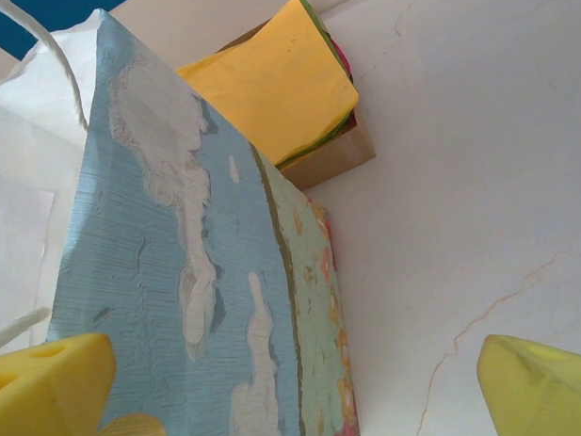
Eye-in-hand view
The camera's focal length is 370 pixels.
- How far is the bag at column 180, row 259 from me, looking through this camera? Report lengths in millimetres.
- About 152 millimetres from the camera.
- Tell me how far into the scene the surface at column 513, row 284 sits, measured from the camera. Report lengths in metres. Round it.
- 0.29 metres, roughly.
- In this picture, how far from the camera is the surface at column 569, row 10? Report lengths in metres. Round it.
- 0.35 metres, roughly.
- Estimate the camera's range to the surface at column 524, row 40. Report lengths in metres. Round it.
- 0.36 metres, roughly.
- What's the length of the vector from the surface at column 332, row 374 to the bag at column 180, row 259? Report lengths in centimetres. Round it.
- ~17 centimetres
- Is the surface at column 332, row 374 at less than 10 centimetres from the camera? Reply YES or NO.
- NO
